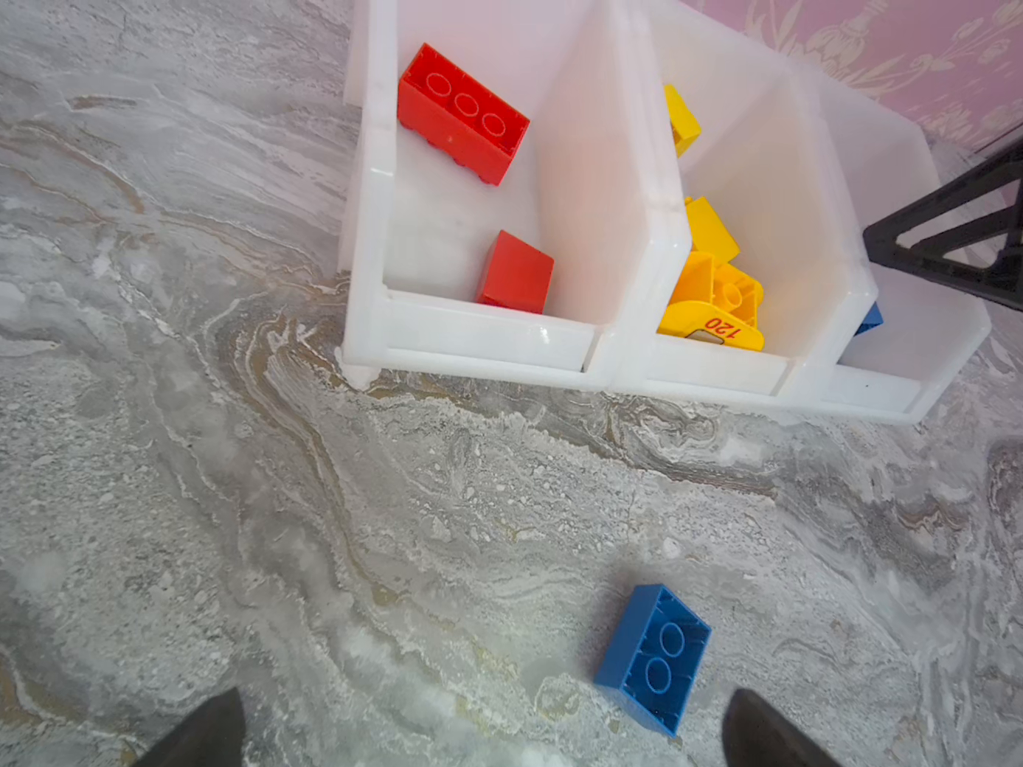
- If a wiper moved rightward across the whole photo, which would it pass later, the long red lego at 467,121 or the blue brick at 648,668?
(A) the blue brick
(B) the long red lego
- (A) the blue brick
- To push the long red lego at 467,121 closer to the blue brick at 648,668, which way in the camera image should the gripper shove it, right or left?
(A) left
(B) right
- (B) right
